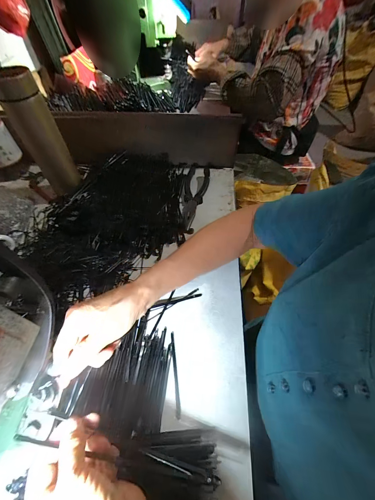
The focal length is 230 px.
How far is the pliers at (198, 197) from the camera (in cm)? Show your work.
Edge pixels: (207, 166), (187, 234)
Actual size parallel to the image plane ≈ 15.2 cm
Size in pixels = √((207 − 187)² + (234 − 166)²) = 71 px
Distance = focal length × actual size ÷ size in pixels = 230 × 15.2 ÷ 71 = 49.2 cm
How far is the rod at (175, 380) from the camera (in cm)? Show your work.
Edge pixels: (172, 332), (179, 419)
Actual size parallel to the image plane ≈ 11.4 cm
Size in pixels = √((179 − 172)² + (419 − 332)²) = 87 px
Distance = focal length × actual size ÷ size in pixels = 230 × 11.4 ÷ 87 = 30.1 cm
